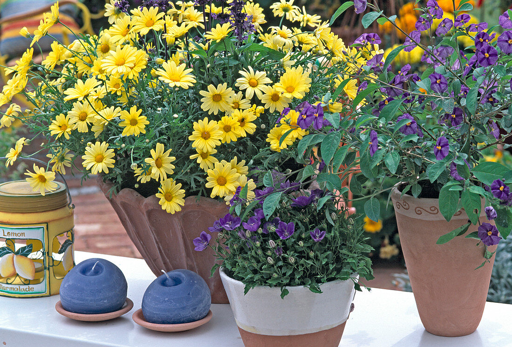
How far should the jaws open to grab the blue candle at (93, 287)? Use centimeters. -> around 8.4 cm
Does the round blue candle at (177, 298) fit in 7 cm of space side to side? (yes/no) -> no
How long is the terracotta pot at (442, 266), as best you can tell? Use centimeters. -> around 19.8 cm
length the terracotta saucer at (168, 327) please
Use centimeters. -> around 9.3 cm
